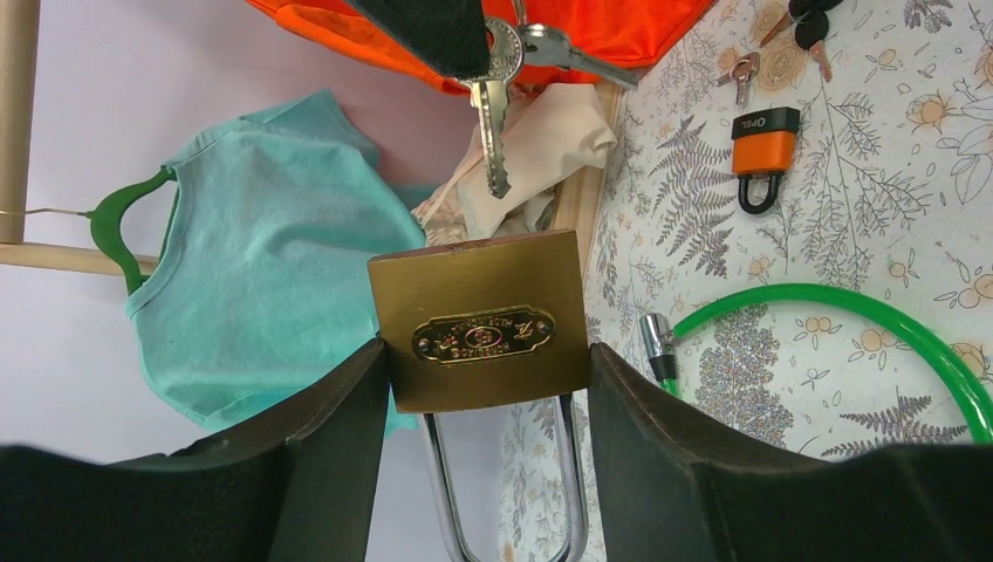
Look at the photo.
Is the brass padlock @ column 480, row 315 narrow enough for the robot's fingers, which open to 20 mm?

No.

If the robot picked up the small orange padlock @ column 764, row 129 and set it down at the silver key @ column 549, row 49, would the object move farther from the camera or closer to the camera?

closer

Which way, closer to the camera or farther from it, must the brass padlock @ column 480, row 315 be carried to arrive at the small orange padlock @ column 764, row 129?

farther

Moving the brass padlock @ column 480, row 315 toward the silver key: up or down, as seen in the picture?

up

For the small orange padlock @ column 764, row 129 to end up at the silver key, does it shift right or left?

left

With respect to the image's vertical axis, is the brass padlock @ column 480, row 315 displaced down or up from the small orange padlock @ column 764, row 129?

down

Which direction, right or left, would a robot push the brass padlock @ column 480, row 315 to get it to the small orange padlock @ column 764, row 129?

right

